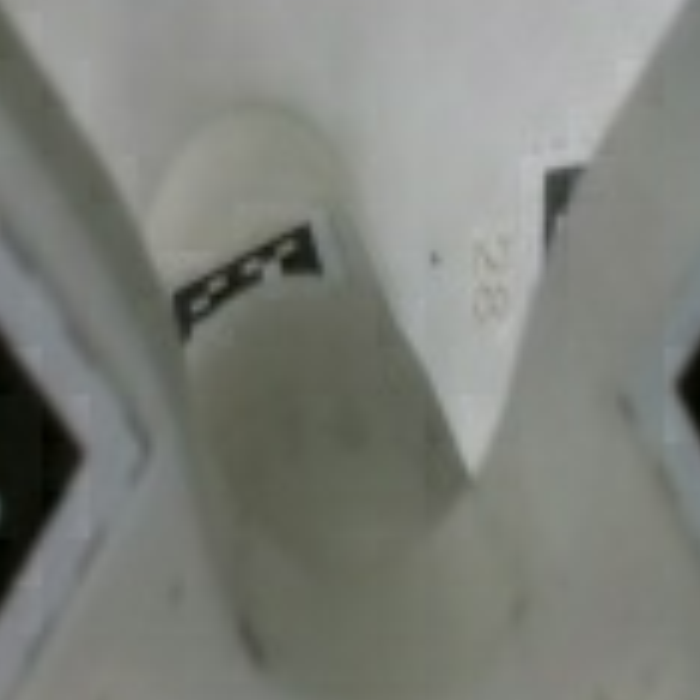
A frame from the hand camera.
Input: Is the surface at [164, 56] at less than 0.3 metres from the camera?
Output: Yep
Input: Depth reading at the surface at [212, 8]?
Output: ~0.155 metres
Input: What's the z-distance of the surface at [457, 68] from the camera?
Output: ~0.164 metres
